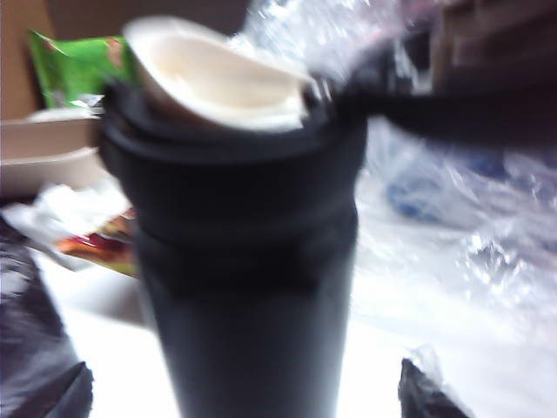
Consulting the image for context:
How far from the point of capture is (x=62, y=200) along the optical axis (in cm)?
37.0

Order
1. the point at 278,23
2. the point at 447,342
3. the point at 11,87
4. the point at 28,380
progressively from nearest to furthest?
the point at 28,380, the point at 447,342, the point at 278,23, the point at 11,87

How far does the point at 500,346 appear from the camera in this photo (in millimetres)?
261

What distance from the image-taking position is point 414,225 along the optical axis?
0.341 m

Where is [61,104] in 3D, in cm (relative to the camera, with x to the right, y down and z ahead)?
(-32.0, -14.9, 57.3)

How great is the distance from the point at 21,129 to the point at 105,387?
0.356 m

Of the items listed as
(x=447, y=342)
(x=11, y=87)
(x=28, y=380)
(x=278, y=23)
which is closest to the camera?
(x=28, y=380)

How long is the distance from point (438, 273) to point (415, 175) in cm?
7.9

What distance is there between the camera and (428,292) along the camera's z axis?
0.299 metres

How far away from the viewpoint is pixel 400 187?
0.329 metres

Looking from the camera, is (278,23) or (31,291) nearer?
(31,291)

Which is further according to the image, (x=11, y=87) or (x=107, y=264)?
(x=11, y=87)

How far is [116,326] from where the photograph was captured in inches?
11.23

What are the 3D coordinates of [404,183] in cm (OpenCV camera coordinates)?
(9.9, -2.0, 32.5)

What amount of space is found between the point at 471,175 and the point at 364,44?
0.459 feet

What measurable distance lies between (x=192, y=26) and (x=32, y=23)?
220mm

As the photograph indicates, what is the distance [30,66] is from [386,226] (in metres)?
0.523

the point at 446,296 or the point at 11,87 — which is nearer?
the point at 446,296

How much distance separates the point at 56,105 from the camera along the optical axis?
0.571 metres

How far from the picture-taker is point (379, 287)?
0.303m

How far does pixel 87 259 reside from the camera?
287 mm

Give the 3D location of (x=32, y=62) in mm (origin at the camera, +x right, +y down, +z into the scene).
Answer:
(-344, -200, 545)

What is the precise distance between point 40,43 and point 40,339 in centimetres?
48.7
